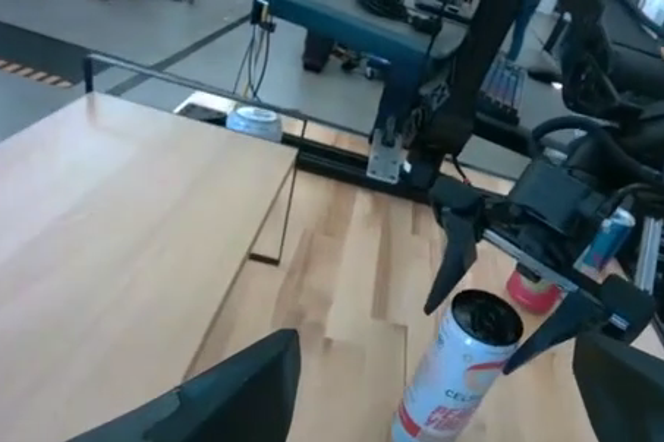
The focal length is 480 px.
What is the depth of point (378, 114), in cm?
109.3
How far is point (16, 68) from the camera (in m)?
2.387
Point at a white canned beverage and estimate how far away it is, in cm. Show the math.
Position in the image: (458, 372)
Edge pixels: (421, 362), (482, 394)
Size in pixels = sqrt((482 - 421)^2 + (394 - 362)^2) = 69 px
Actual size: about 5.1 cm
Distance from the camera = focal length * actual size / size in pixels = 480 * 5.1 / 69 = 35.5 cm
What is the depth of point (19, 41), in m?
2.593
